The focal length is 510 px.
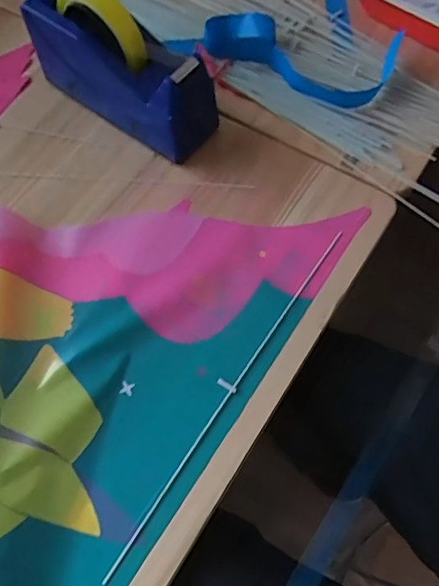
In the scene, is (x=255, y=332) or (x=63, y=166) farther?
(x=63, y=166)

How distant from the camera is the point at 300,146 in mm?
541

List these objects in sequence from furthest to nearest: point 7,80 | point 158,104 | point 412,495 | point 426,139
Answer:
point 7,80, point 426,139, point 158,104, point 412,495

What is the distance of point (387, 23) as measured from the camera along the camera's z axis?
1.983 ft

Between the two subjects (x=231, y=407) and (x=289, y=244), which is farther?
(x=289, y=244)

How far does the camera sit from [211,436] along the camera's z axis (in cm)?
43.0

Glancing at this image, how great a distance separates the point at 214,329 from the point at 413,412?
19.1 cm

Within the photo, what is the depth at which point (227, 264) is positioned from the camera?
1.581ft

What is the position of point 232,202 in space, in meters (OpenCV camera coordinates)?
(0.013, -0.092, 0.522)

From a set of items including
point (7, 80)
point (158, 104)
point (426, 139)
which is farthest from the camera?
point (7, 80)

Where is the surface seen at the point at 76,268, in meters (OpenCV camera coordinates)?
(-0.135, -0.023, 0.487)

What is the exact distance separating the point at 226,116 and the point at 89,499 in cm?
40.7

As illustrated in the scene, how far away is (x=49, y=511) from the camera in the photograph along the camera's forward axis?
39.4 centimetres

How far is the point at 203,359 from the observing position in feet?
1.469

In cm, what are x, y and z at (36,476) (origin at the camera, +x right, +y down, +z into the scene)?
(-14.3, 14.3, 40.0)

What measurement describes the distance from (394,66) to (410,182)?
15.1 centimetres

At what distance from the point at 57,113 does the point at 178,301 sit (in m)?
0.277

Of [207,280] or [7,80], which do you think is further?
[7,80]

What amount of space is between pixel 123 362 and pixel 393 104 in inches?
15.45

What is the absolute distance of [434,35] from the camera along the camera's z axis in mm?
570

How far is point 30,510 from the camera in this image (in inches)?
15.42

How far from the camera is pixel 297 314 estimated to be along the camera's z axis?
474 millimetres

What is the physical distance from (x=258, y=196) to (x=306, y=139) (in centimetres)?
8.1
